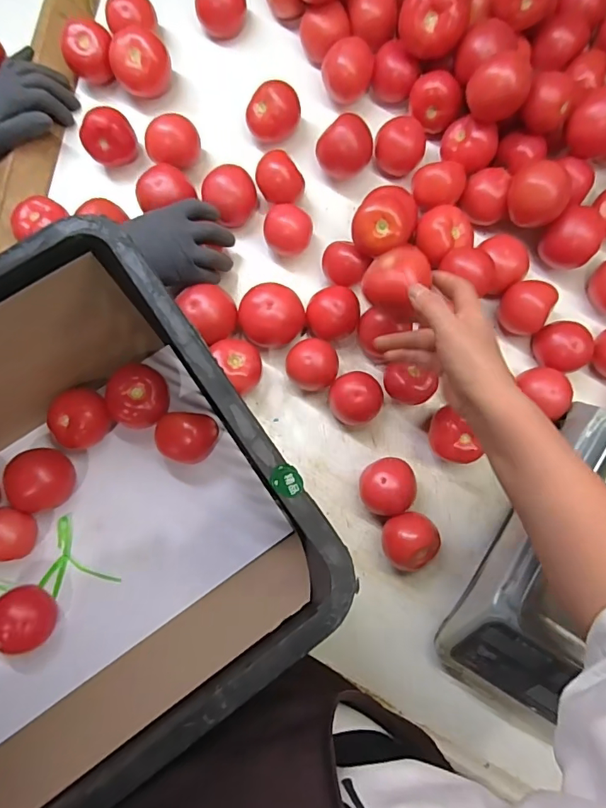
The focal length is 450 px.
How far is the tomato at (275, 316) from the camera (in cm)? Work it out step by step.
Edge pixels: (238, 317), (305, 317)
True span: about 8.3 cm
Span in the image = 305 - 238 = 67 px
Depth = focal length * true span / span in the image = 450 * 8.3 / 67 = 55.7 cm
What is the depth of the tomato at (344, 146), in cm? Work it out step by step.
Edge pixels: (368, 126), (323, 171)
True span: about 8.1 cm
Span in the image = sqrt((368 - 323)^2 + (171 - 126)^2) = 64 px
Depth = focal length * true span / span in the image = 450 * 8.1 / 64 = 57.0 cm
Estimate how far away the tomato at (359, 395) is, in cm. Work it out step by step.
Edge pixels: (355, 371), (355, 426)
True span: about 6.7 cm
Span in the image = 426 - 371 = 55 px
Depth = focal length * true span / span in the image = 450 * 6.7 / 55 = 54.8 cm
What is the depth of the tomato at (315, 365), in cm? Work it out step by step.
Edge pixels: (311, 337), (311, 392)
True span: about 6.7 cm
Span in the image = 392 - 337 = 55 px
Depth = focal length * true span / span in the image = 450 * 6.7 / 55 = 54.8 cm
